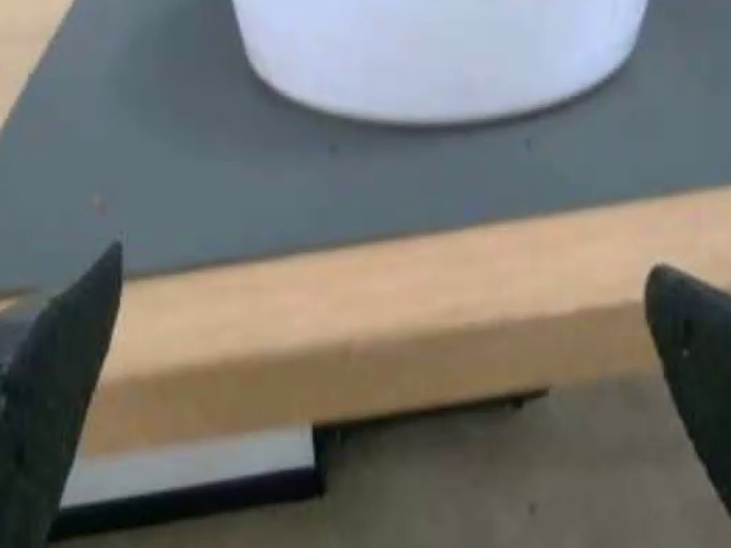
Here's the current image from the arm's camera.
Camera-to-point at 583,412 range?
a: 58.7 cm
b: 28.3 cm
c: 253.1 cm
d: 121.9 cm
d
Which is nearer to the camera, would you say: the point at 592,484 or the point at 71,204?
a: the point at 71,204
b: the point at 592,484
a
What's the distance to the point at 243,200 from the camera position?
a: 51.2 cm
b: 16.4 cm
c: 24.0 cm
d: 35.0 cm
c
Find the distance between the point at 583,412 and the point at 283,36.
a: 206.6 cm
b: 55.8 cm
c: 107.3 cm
c
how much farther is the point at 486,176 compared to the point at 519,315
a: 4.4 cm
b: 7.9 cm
a
